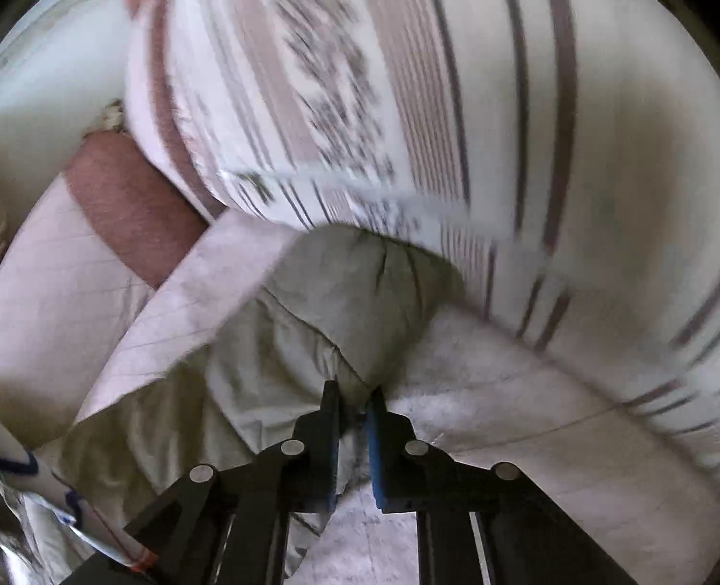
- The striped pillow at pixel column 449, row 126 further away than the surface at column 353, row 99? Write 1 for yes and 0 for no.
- 0
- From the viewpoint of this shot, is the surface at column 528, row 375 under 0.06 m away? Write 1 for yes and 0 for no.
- 0
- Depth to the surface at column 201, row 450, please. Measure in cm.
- Estimated at 13.6 cm.
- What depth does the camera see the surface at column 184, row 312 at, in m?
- Approximately 0.260 m.
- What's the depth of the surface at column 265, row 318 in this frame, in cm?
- About 16.6 cm.
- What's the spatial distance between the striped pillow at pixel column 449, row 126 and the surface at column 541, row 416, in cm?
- I get 14.7 cm.
